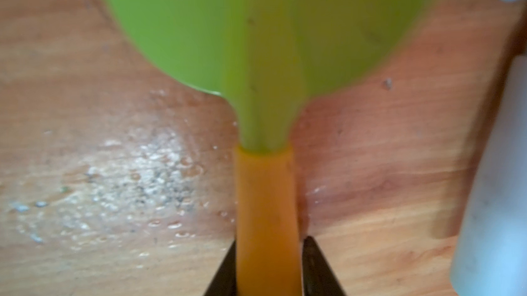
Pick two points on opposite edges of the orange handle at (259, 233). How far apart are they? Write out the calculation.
Physical span ≈ 1.9 cm
Opposite edges: (237, 234), (298, 233)
Span in the image = √((298 - 237)² + (234 - 233)²) = 61 px
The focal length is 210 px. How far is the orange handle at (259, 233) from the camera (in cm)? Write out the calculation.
Depth = focal length · physical span / span in the image = 210 · 1.9 / 61 = 6.5 cm
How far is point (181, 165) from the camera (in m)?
0.071
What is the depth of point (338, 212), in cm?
9.1
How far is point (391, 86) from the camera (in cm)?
6.9
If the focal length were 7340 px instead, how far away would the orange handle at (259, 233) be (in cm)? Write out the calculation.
Depth = focal length · physical span / span in the image = 7340 · 1.9 / 61 = 228.6 cm
